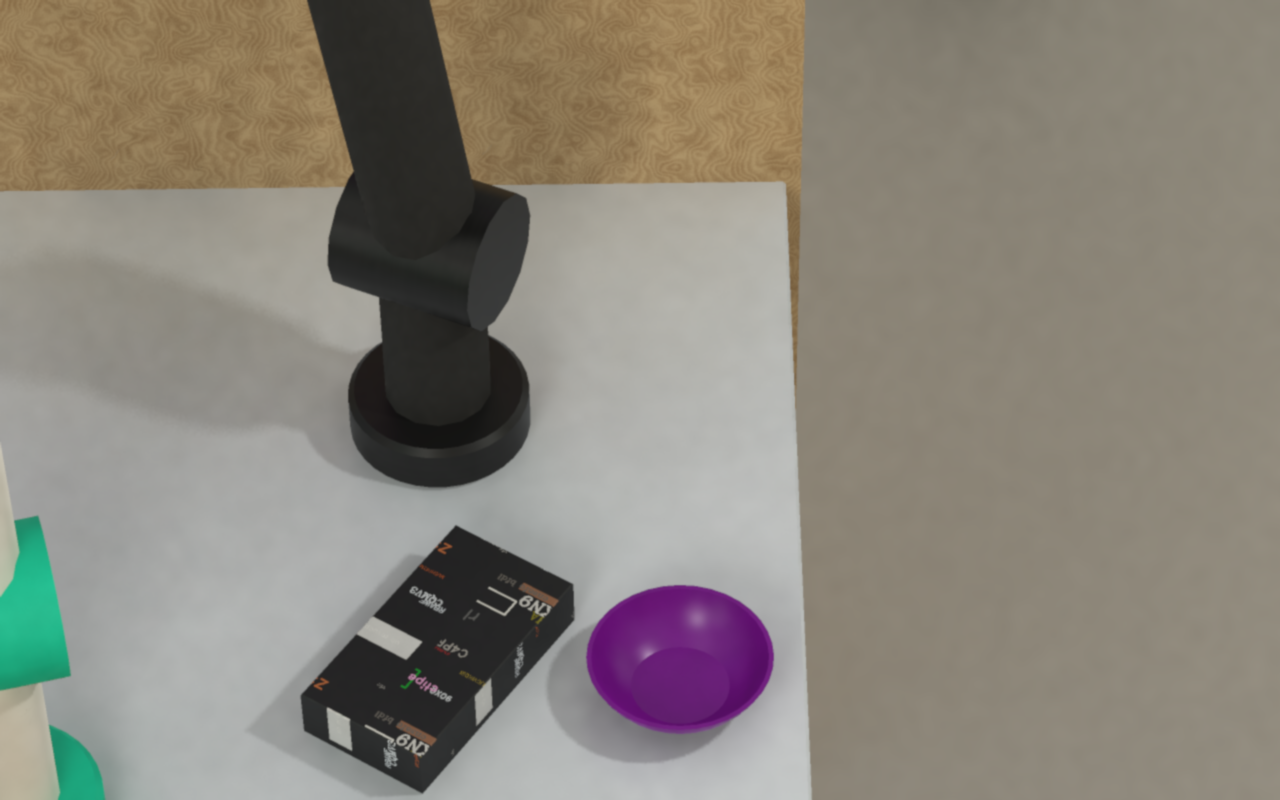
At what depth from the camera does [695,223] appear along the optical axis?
2.959 meters

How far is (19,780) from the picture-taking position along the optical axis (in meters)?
2.542

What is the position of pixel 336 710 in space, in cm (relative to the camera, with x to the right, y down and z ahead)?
(-17.7, 18.1, 264.0)

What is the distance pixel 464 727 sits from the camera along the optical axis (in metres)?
2.653

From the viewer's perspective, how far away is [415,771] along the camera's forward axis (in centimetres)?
262.8

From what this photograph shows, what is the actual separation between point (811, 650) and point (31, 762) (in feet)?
3.714

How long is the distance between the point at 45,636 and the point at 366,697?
0.855 ft

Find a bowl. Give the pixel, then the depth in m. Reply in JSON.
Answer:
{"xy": [680, 658], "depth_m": 2.704}

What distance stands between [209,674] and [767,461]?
376 mm

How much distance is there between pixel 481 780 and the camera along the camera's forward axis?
2.648 meters

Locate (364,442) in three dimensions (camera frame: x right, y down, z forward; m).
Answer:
(-0.170, 0.026, 2.802)

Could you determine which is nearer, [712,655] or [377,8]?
[377,8]

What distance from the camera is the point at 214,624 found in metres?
2.730

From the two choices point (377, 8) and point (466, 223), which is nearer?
point (377, 8)

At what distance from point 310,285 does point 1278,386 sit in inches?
43.98

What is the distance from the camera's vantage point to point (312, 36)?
2886 mm

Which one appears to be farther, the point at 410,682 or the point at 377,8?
the point at 410,682

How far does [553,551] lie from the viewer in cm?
276.7
